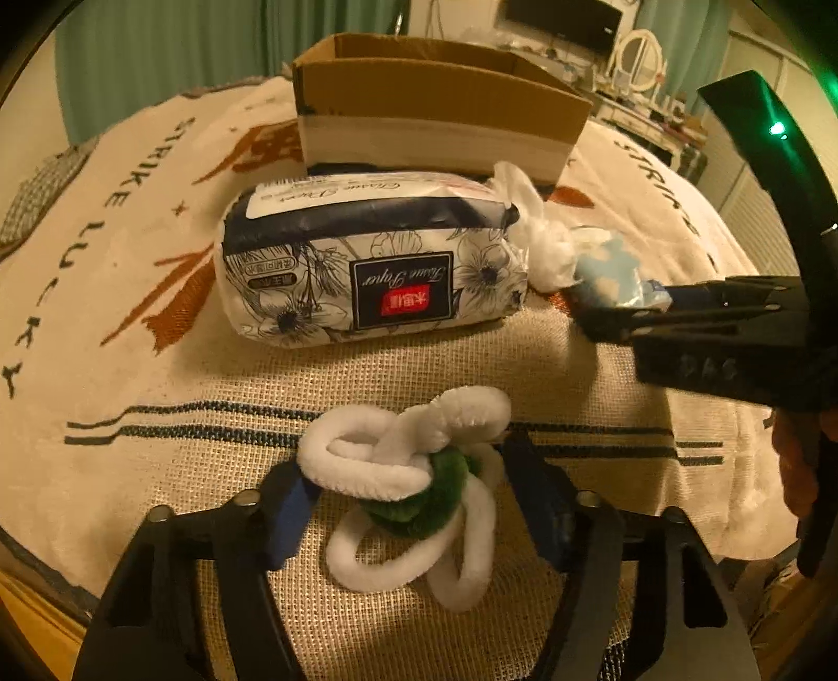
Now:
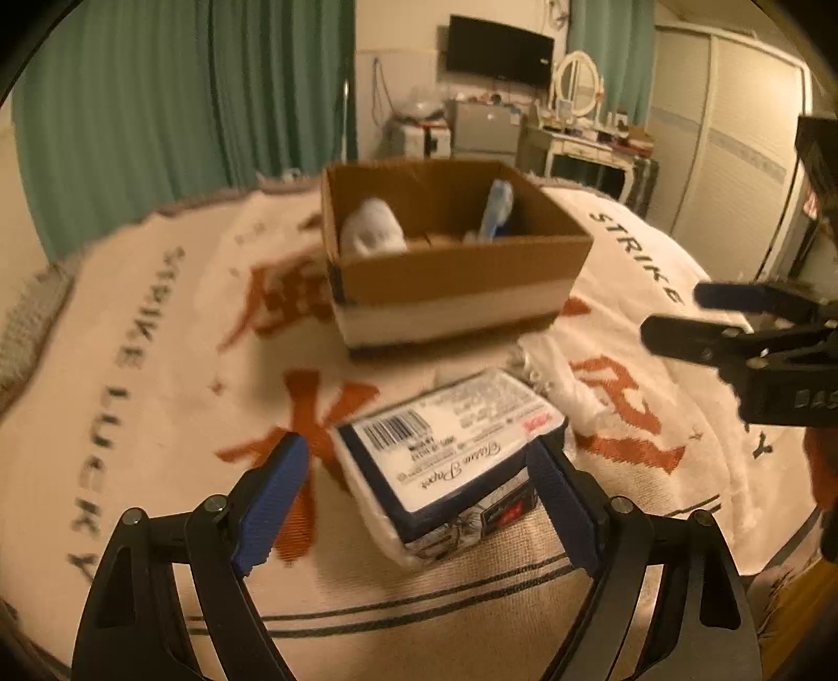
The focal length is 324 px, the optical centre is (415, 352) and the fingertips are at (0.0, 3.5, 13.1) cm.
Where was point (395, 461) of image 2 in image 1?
[271, 189]
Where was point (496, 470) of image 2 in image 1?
[384, 205]
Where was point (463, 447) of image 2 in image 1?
[354, 182]
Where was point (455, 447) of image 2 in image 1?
[345, 182]
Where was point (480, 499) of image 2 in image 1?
[350, 234]
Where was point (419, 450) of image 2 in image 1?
[304, 185]
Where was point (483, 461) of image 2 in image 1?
[369, 191]
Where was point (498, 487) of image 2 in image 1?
[384, 232]
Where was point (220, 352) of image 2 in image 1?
[195, 184]
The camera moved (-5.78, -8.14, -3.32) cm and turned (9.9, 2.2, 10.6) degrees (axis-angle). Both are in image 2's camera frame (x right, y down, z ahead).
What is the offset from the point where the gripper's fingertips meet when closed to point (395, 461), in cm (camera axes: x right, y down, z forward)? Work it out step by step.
Same point in image 1: (271, 189)
Lens distortion: too large to triangulate
Estimated depth ≈ 14.3 cm
Right of the camera ≈ -0.9 cm
Down from the camera ≈ 5.0 cm
Offset = (right, down, depth) - fingertips = (-0.9, 5.0, 14.3) - (0.0, 3.5, 13.1) = (-0.9, 1.5, 1.2) cm
Between the fingers? maybe
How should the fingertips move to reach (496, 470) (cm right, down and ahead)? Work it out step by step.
Same point in image 1: (384, 205)
Lens distortion: too large to triangulate
Estimated depth ≈ 13.7 cm
Right of the camera ≈ 3.7 cm
Down from the camera ≈ 5.4 cm
Offset = (right, down, depth) - fingertips = (3.7, 5.4, 13.7) - (0.0, 3.5, 13.1) = (3.7, 1.9, 0.6) cm
Between the fingers? no
